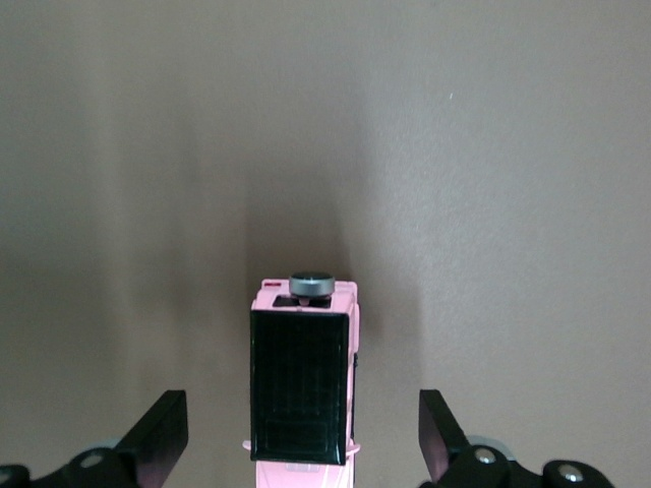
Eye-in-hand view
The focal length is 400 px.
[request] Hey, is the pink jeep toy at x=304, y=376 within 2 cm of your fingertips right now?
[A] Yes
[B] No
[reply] [A] Yes
